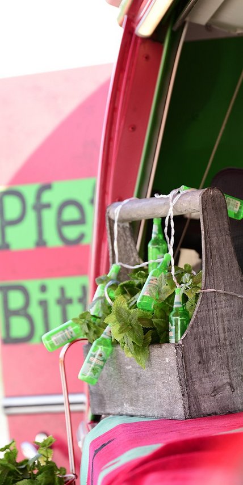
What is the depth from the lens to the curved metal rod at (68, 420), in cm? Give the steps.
Opposite edges: (74, 340), (65, 484)
True span across the view ≈ 21.2 cm
Span in pixels = sqrt((74 - 65)^2 + (484 - 340)^2) = 144 px
Focal length ≈ 1570 px
Distance from the camera = focal length * true span / span in pixels = 1570 * 21.2 / 144 = 231.1 cm
